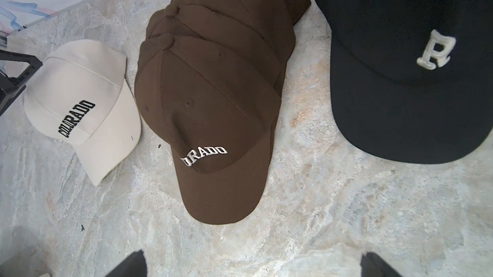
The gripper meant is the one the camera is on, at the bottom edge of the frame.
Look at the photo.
Tell me whether the brown cap at pixel (218,46) is above or below the gripper axis in the wrist view, and how far. (in centimeters) Tell me briefly. Jog 6.1 cm up.
how far sideways is the black cap at pixel (430,2) from the tool tip
(in centimeters) Tell me briefly. Just about 14.5 cm right.
How far forward is the black cap at pixel (430,2), measured from the fingertips along where the gripper points? (in centimeters) Tell me briefly. 15.7 cm or so.
